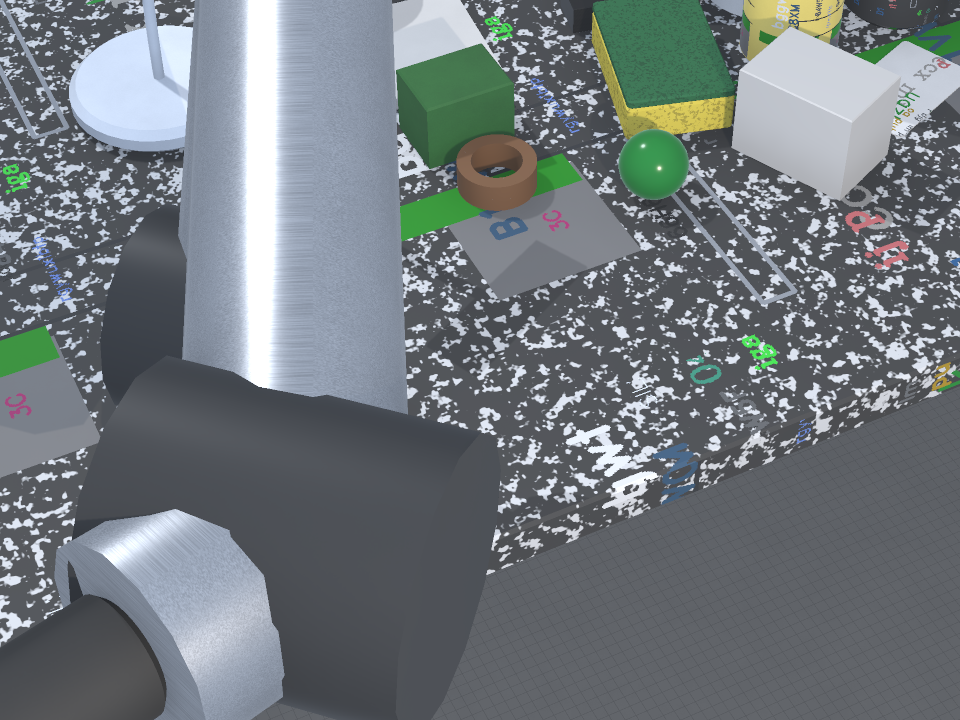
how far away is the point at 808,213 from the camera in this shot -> 117.0 cm
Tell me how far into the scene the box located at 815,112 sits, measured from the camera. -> 114.6 cm
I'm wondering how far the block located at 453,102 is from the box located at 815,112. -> 21.8 cm
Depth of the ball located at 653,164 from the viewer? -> 115.0 cm
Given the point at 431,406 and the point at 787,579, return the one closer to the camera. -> the point at 431,406
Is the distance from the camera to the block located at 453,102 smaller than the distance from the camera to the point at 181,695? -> no
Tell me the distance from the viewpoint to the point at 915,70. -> 126.2 cm
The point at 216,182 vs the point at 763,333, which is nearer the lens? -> the point at 216,182
